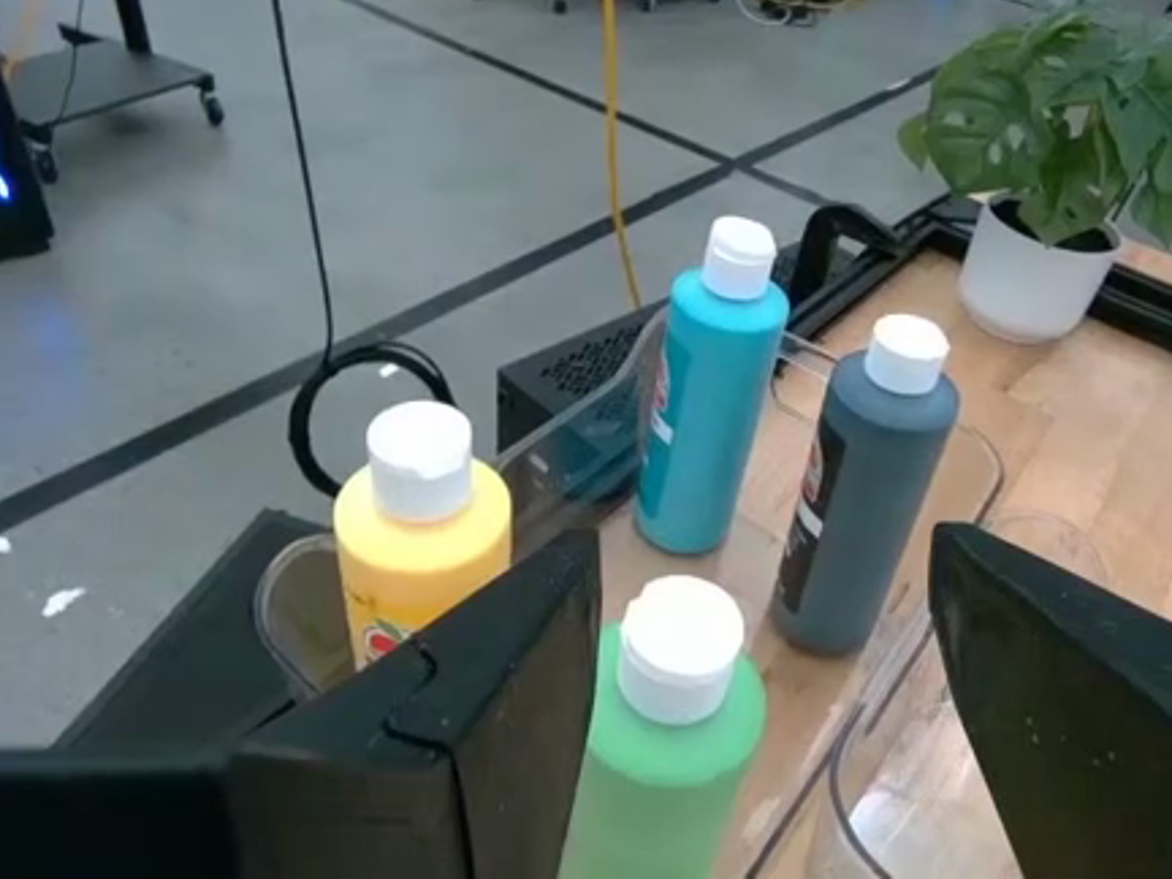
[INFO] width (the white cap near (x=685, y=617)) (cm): 2.6
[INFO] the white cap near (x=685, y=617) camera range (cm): 20.0
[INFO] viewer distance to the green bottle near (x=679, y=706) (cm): 19.9
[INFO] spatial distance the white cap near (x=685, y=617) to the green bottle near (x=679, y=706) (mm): 20
